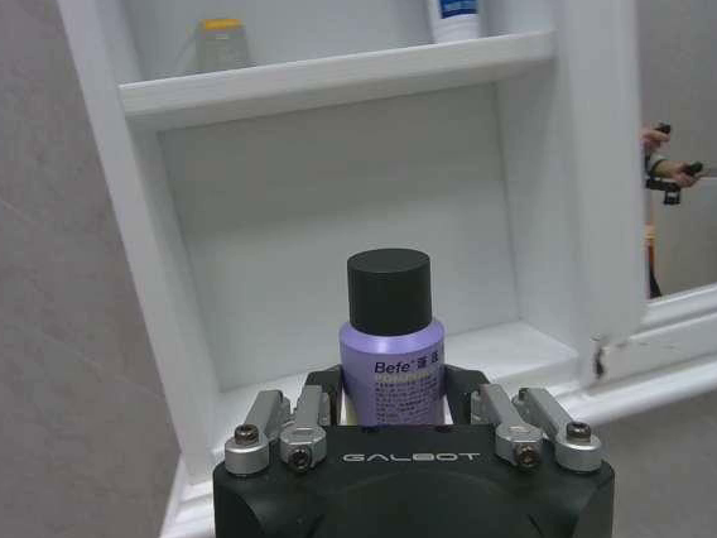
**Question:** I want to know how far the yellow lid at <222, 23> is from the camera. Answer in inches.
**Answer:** 13.2 in

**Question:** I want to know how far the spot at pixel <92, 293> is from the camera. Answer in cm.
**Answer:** 38.0 cm

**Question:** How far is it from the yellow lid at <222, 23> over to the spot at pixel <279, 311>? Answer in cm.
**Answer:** 21.4 cm

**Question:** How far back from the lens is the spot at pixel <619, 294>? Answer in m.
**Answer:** 0.334 m

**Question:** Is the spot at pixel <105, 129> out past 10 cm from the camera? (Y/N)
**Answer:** Y

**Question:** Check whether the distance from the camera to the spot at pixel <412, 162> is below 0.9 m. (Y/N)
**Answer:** Y

